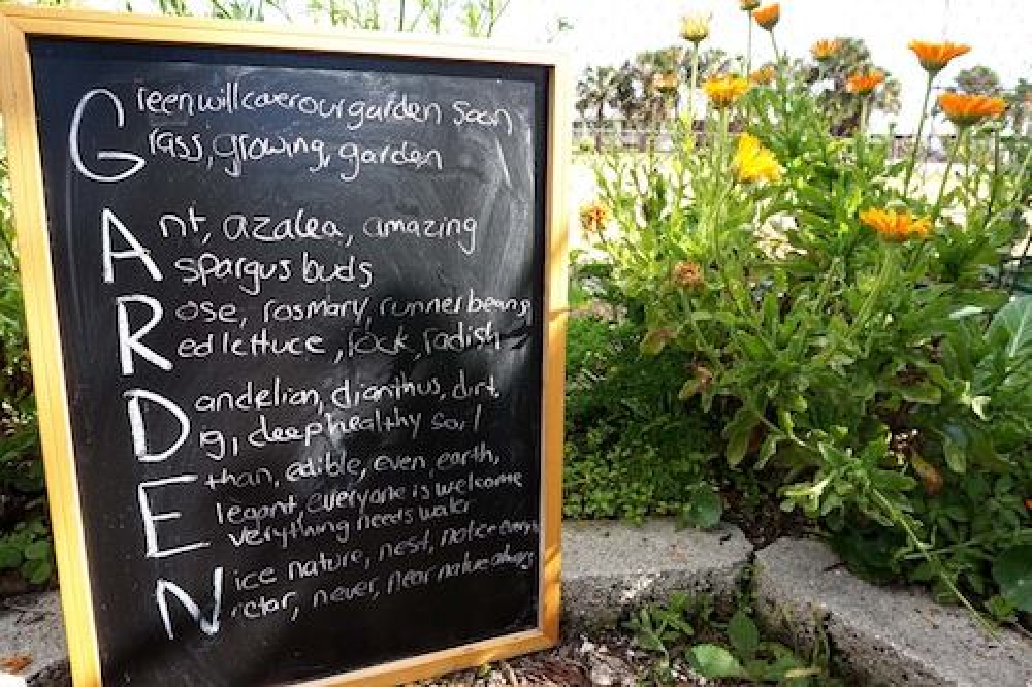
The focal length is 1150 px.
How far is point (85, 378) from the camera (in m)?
1.015
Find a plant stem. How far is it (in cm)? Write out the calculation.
Position in the image: (929, 558)
Edges: (874, 489), (993, 634)
Size in pixels = √((993 - 874)² + (634 - 489)²) = 188 px
True size ≈ 17.8 cm
Depth = focal length × true size / size in pixels = 1150 × 17.8 / 188 = 108.9 cm
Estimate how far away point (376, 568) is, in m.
1.145
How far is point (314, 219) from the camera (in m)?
1.061
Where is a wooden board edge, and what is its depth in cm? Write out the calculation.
Position in the image: (554, 337)
Edges: (554, 642), (562, 60)
Size in pixels = √((562 - 554)² + (642 - 60)²) = 582 px
True size ≈ 57.9 cm
Depth = focal length × true size / size in pixels = 1150 × 57.9 / 582 = 114.4 cm
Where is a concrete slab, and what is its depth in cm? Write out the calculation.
Position in the image: (645, 566)
Edges: (564, 578), (752, 551)
Size in pixels = √((752 - 564)² + (578 - 551)²) = 190 px
True size ≈ 20.6 cm
Depth = focal length × true size / size in pixels = 1150 × 20.6 / 190 = 124.7 cm
